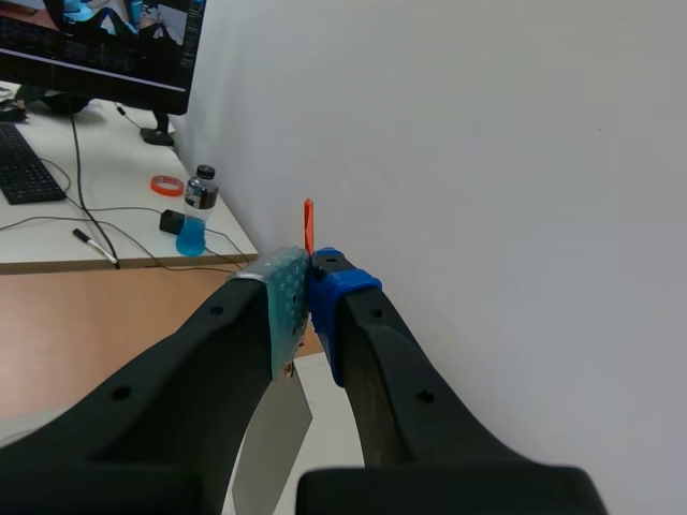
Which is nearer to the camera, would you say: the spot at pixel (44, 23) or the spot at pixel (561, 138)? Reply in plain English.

That would be the spot at pixel (561, 138).

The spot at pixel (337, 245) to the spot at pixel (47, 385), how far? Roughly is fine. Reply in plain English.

Somewhere around 56 centimetres.

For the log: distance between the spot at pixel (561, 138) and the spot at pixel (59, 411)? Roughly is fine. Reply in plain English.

Straight line: 65 centimetres.

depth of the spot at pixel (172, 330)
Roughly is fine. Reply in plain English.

About 82 centimetres.

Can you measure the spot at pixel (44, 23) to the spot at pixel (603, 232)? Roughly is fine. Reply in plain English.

They're about 129 centimetres apart.

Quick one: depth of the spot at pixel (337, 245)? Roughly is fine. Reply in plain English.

It's roughly 90 centimetres from the lens.

